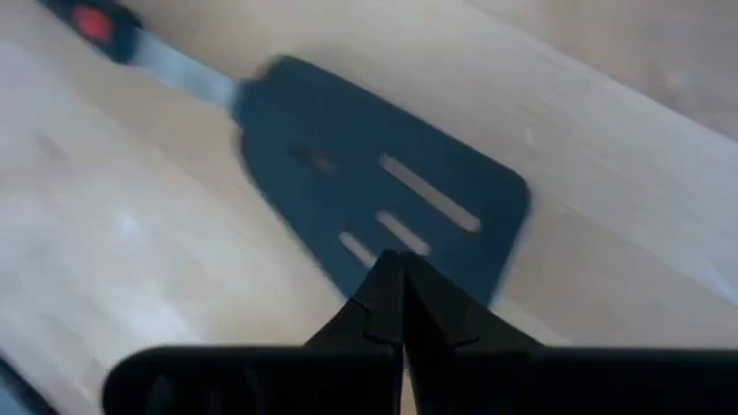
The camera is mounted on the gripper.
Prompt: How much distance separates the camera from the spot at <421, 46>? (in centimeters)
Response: approximately 16 centimeters

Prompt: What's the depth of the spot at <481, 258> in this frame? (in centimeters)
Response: approximately 16 centimeters

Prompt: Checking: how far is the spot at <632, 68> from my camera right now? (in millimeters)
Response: approximately 131 millimeters

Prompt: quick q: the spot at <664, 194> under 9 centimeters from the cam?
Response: no

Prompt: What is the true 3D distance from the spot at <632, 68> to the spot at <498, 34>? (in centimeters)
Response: approximately 5 centimeters

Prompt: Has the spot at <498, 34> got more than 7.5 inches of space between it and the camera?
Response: no

